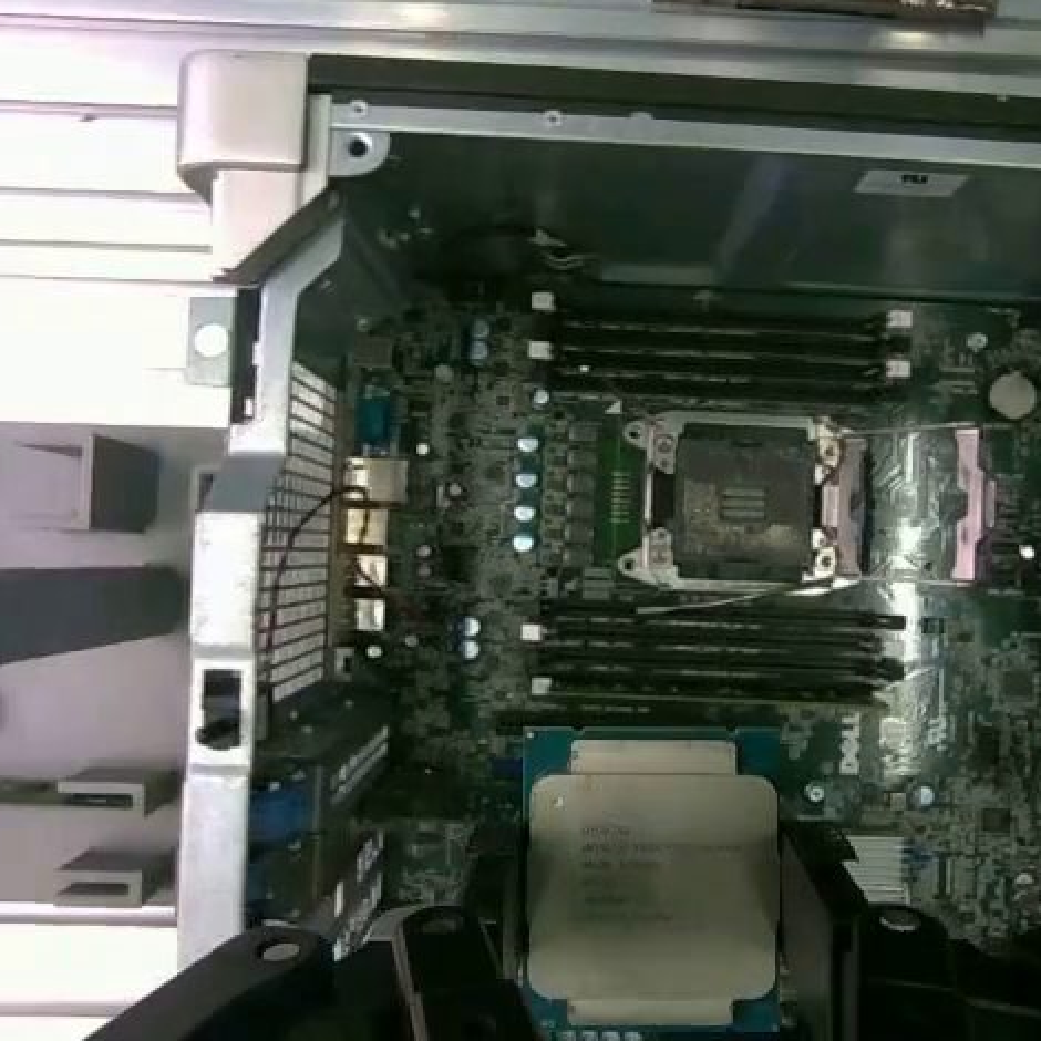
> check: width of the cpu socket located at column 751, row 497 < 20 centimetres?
yep
